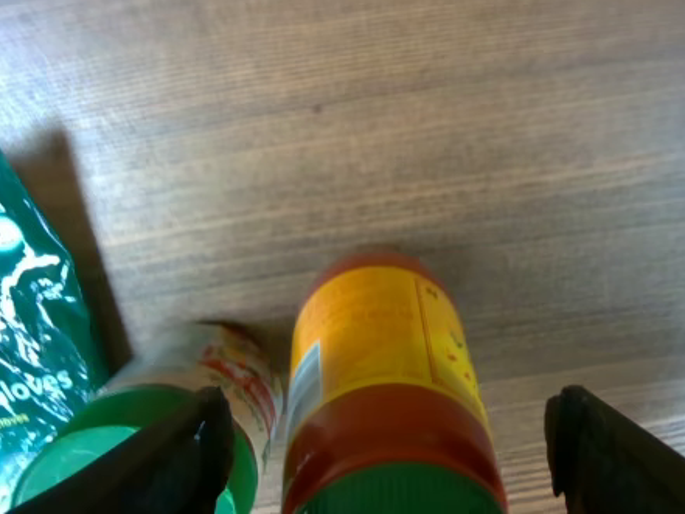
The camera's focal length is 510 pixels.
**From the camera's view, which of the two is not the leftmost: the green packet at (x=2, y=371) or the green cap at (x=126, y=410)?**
the green cap

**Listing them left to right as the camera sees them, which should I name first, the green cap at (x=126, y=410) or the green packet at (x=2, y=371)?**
the green packet

